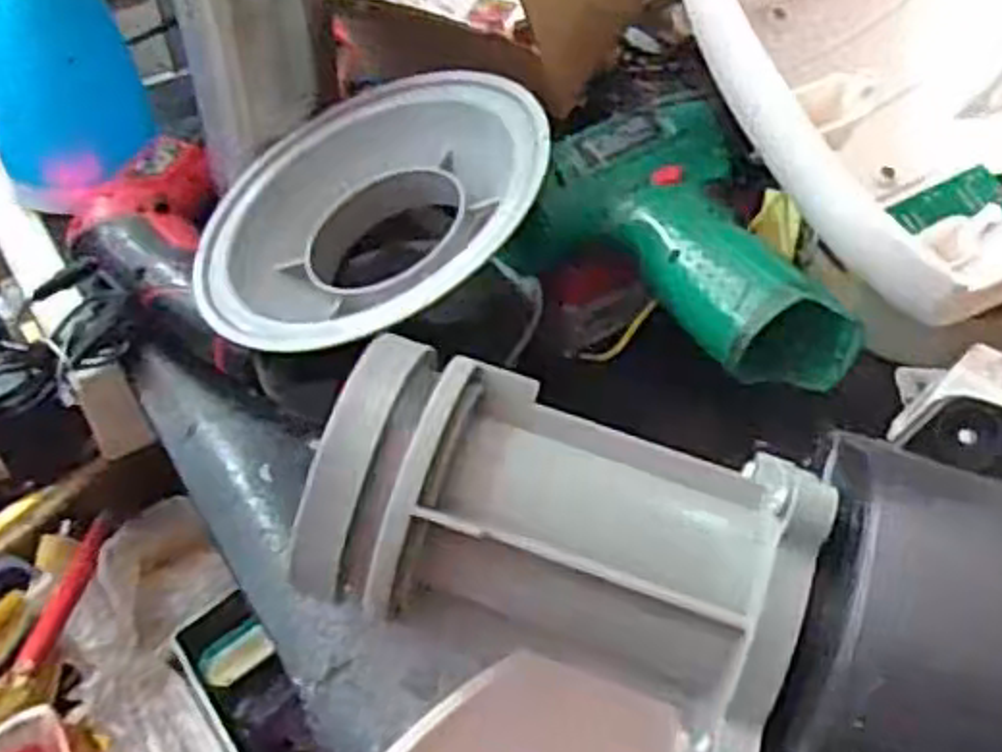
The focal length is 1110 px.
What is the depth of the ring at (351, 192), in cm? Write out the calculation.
Edge pixels: (200, 315), (539, 102)
Actual span: about 16.8 cm
Apparent span = sqrt((539 - 200)^2 + (315 - 102)^2) = 400 px
Depth = focal length * actual span / apparent span = 1110 * 16.8 / 400 = 46.6 cm
